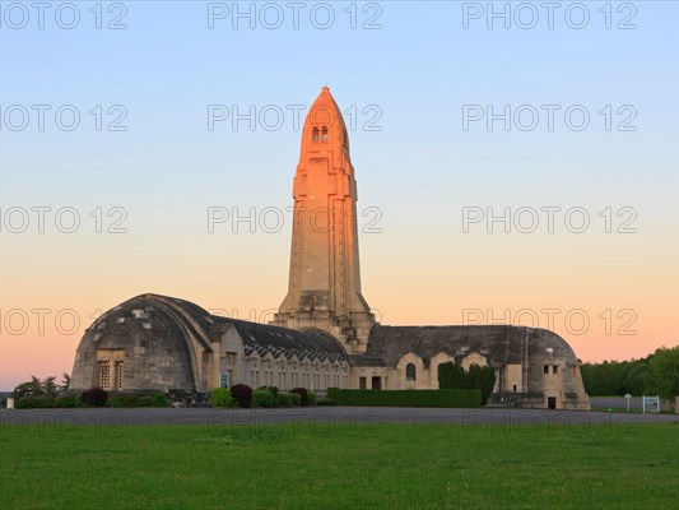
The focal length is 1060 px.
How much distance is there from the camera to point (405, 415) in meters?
53.7

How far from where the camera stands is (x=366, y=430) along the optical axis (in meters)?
36.6

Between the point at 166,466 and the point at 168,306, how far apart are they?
53983 millimetres

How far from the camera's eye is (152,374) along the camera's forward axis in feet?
229

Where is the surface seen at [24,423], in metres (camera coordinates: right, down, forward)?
(-10.99, 5.90, 37.12)

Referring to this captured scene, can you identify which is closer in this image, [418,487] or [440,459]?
[418,487]

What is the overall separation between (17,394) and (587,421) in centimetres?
3602

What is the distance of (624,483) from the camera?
20286mm

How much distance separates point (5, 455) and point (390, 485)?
31.0ft

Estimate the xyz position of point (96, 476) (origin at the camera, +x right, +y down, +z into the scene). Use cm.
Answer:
(-459, 417, 2006)

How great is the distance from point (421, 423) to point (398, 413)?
1344 centimetres

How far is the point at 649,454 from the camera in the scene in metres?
27.8

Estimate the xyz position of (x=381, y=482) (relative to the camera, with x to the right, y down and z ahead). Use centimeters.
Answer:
(78, 423, 1980)

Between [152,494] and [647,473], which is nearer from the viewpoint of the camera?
[152,494]

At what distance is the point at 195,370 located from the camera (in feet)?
238

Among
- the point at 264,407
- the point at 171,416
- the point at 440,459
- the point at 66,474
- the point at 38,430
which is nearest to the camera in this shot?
the point at 66,474

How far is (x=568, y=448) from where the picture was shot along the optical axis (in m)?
29.5

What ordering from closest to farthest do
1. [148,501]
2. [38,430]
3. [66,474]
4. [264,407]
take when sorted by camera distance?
[148,501] < [66,474] < [38,430] < [264,407]

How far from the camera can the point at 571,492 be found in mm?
18715

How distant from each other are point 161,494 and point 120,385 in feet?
176

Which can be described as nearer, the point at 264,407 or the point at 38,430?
the point at 38,430

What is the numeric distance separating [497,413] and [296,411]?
11340mm

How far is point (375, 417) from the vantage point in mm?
48605
